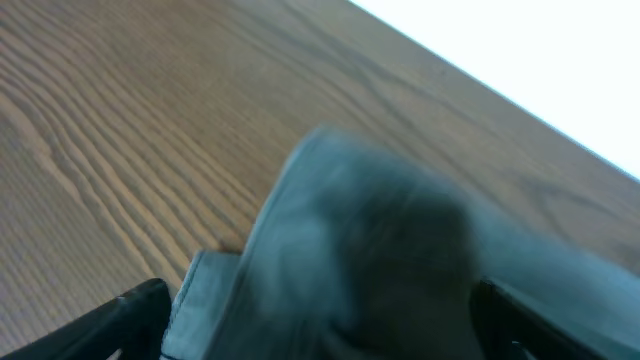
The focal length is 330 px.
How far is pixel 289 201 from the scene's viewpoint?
0.748 feet

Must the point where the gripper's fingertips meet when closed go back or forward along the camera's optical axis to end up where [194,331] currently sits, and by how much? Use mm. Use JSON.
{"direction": "forward", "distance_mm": 71}

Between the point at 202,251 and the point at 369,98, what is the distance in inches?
7.92

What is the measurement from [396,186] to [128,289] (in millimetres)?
190

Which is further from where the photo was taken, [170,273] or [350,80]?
[350,80]

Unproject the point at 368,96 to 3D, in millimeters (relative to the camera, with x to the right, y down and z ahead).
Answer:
(43, -80, 308)

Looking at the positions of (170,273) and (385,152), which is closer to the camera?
(170,273)

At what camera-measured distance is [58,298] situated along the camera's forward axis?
16.9 cm

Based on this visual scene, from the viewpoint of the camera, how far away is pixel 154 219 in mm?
202

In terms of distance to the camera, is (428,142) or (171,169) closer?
(171,169)

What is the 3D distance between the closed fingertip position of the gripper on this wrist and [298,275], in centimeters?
11.1

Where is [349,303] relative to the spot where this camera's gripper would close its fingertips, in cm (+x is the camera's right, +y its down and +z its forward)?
(1.8, 4.3, 10.6)

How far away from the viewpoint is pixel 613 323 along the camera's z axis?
0.734ft

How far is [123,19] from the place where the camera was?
0.996ft

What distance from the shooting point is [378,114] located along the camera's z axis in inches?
11.66

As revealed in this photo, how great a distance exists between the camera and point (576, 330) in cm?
6.3

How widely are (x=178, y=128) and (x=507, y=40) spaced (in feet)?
1.037

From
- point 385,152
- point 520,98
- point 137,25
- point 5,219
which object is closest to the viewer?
point 5,219

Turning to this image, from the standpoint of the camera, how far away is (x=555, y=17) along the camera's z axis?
28.4 cm

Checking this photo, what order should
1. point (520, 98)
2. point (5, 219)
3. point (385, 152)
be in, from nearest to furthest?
1. point (5, 219)
2. point (385, 152)
3. point (520, 98)

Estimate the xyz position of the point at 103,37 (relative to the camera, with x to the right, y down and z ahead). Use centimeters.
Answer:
(-19.4, -12.7, 28.4)

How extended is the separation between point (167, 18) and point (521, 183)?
36.7 centimetres

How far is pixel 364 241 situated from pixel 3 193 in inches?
8.86

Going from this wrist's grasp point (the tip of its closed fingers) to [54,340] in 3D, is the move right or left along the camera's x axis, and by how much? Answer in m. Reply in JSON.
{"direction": "left", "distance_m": 0.049}

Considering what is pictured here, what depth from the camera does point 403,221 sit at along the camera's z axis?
23.9 centimetres

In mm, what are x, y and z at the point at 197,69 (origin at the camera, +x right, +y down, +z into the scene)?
(-110, -98, 284)

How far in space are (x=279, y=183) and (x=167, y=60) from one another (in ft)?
0.521
